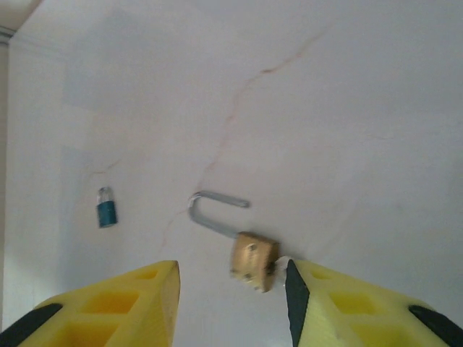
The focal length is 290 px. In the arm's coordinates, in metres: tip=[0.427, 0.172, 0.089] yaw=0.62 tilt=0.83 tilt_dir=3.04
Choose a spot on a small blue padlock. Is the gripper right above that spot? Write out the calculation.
Small blue padlock: at (105, 199)
Spot straight below the gripper: (325, 240)
Error right in the picture ≈ -0.239 m
Error up in the picture ≈ 0.015 m
Picture right, in the arm's axes = (cos(yaw), sin(yaw)) = (cos(0.62), sin(0.62)) = (0.814, 0.581)
Picture up, in the arm's axes = (-sin(yaw), cos(yaw)) = (-0.581, 0.814)
Move = error right * picture right + error up * picture up = -0.239 * (0.814, 0.581) + 0.015 * (-0.581, 0.814) = (-0.203, -0.127) m
Goal = tip + move = (0.427, 0.172) + (-0.203, -0.127) = (0.224, 0.045) m
Distance to move = sqrt((-0.203)^2 + (-0.127)^2) = 0.239 m
Lined up (within 0.02 m)? 0.239 >= 0.02, so no
